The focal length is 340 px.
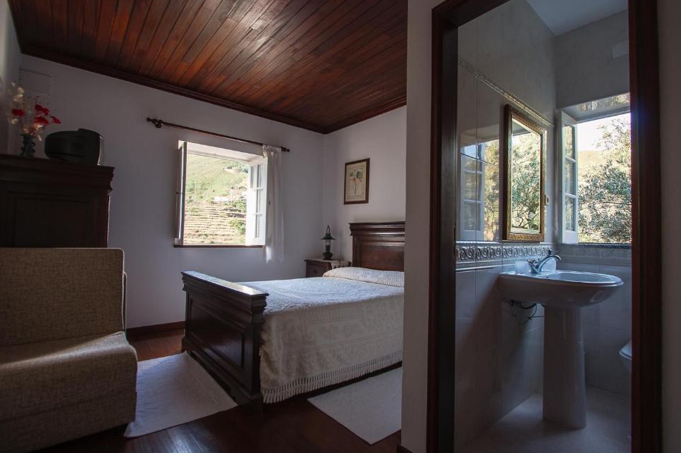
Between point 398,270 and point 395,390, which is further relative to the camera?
point 398,270

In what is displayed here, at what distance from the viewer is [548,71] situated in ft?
8.73

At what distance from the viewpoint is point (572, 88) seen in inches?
106

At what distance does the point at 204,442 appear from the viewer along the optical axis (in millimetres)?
1704

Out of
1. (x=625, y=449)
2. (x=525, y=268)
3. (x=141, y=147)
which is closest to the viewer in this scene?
(x=625, y=449)

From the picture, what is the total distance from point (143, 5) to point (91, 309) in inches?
80.3

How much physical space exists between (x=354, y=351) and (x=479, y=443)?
0.92 metres

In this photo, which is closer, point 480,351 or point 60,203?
point 480,351

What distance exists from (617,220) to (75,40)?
4510 mm

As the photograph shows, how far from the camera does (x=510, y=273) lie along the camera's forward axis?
2.00 m

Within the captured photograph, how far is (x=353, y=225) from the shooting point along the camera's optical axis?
14.2 ft

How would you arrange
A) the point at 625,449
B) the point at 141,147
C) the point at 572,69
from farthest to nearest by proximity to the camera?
1. the point at 141,147
2. the point at 572,69
3. the point at 625,449

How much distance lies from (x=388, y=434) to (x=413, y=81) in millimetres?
1795

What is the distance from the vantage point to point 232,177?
175 inches

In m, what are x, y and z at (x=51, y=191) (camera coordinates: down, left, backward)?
(-0.23, 1.87, -2.23)

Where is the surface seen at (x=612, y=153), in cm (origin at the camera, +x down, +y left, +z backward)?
(-55, -207, -255)

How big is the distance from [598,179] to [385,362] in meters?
2.17

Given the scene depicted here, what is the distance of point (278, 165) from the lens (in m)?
4.42

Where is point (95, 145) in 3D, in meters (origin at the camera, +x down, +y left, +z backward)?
(-0.58, 1.74, -2.44)

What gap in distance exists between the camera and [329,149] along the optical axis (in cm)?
501

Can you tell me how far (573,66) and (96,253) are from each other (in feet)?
12.2

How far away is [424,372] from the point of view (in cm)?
149

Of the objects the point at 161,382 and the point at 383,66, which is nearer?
the point at 161,382
